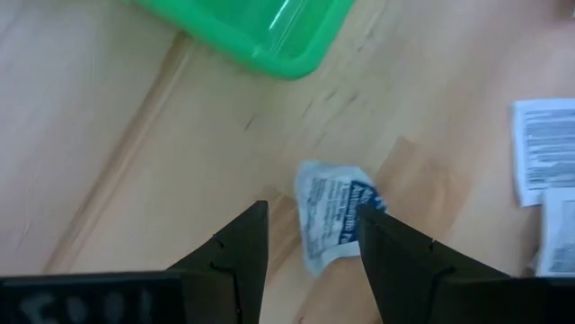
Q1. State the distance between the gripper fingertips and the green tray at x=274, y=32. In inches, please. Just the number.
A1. 3.0

